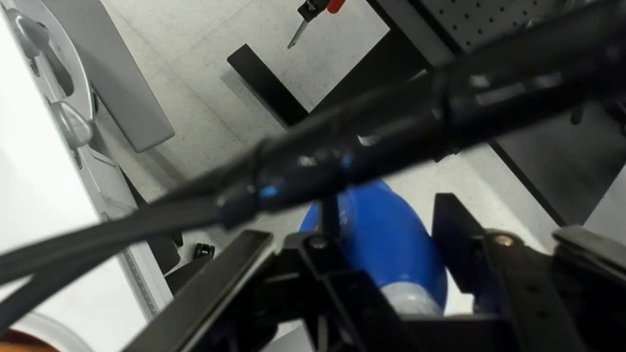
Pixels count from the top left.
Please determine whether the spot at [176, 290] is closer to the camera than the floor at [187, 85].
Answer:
Yes.
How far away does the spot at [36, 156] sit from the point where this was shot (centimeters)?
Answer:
Roughly 25.3 centimeters.
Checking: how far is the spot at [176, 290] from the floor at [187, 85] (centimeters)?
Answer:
Roughly 67.0 centimeters.
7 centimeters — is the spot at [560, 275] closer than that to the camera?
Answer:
No.
